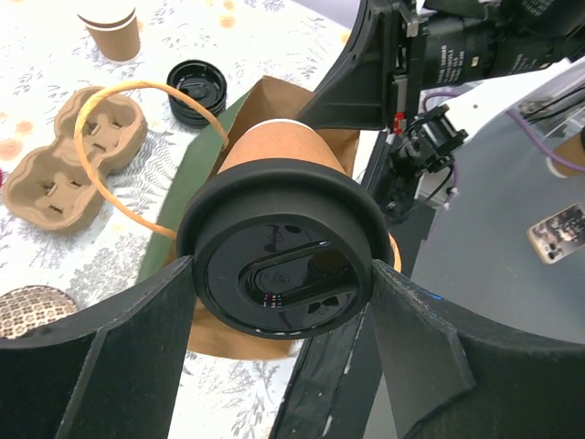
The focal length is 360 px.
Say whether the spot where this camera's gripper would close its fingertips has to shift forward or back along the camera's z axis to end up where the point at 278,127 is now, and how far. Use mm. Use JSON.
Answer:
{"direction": "forward", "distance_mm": 43}

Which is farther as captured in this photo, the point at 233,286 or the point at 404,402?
the point at 233,286

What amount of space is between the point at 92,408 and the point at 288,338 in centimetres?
9.6

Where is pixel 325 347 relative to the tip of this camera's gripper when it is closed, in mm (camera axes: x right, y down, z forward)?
(62, 168, 386)

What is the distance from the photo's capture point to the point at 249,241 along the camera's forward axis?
12.7 cm

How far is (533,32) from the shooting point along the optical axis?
0.809ft

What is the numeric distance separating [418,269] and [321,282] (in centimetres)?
51.0

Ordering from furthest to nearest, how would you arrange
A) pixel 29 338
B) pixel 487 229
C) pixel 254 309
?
pixel 487 229, pixel 254 309, pixel 29 338

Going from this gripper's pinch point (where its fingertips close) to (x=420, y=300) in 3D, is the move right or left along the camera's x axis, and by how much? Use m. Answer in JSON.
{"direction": "right", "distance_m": 0.038}

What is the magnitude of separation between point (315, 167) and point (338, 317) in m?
0.063

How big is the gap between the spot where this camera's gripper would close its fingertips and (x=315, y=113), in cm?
20.6

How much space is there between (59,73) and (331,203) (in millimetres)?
642

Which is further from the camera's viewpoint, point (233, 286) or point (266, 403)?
point (266, 403)

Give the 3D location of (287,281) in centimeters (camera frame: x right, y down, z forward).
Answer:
(0.1, 2.3, 13.9)

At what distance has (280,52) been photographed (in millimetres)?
674

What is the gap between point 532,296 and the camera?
0.625 metres

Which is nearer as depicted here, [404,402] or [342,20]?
[404,402]

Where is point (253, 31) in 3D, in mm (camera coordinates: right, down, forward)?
(-60, -363, 676)

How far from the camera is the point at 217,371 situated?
0.499m

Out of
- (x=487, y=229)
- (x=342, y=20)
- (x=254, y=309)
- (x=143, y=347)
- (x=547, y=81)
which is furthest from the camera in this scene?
(x=342, y=20)

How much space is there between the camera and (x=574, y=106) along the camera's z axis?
715 mm

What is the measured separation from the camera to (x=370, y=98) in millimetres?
302

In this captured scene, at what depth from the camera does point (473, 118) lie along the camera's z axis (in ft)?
1.626

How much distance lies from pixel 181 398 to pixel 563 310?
0.657 meters

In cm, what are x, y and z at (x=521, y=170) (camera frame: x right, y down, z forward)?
(46.6, -10.3, 70.0)

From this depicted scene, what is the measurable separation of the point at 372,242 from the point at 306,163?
4.2 cm

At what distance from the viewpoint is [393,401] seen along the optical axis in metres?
0.113
